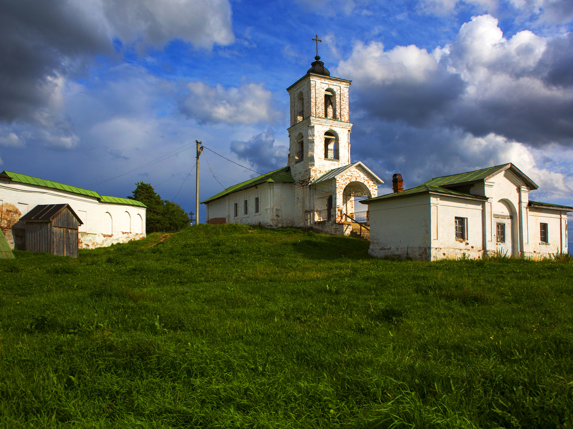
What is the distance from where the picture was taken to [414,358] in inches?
189

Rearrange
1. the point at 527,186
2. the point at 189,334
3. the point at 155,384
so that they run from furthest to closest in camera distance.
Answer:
the point at 527,186, the point at 189,334, the point at 155,384

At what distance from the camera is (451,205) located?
56.4 feet

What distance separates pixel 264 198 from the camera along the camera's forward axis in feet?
101

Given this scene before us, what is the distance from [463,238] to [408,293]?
974 cm

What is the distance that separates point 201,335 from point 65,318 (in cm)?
263

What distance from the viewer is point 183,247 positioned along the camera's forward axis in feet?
68.1

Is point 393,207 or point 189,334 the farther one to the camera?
point 393,207

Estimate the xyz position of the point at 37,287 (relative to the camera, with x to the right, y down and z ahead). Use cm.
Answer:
(-671, 197, 1068)

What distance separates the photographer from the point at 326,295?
29.4 feet

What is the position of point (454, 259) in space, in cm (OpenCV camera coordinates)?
(720, 194, 1658)

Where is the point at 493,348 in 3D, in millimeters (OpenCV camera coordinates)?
(2692, 1748, 5014)

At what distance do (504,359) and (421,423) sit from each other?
2.13m

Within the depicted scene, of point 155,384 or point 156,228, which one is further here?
point 156,228

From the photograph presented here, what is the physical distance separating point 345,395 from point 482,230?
53.9 ft

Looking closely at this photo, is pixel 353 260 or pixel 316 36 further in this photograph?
pixel 316 36

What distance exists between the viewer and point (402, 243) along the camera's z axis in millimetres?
17773

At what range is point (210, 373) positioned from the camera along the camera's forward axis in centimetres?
465

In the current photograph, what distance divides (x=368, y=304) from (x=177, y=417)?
507cm

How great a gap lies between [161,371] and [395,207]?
1518cm

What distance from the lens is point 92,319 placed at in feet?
22.0

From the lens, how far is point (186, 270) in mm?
13735

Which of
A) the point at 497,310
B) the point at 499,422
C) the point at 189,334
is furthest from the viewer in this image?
the point at 497,310
